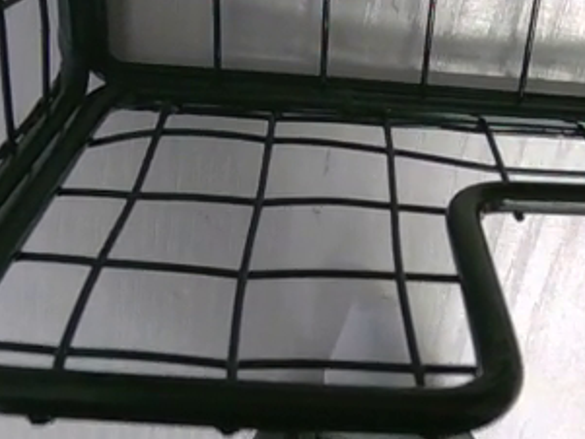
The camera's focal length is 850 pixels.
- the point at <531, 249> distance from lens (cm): 13.5
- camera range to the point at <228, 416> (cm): 6.2
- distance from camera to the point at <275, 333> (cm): 14.2
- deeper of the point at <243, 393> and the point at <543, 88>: point at <543, 88>
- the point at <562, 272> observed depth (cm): 13.7
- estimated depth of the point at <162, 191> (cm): 13.1
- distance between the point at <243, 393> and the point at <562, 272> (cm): 8.9
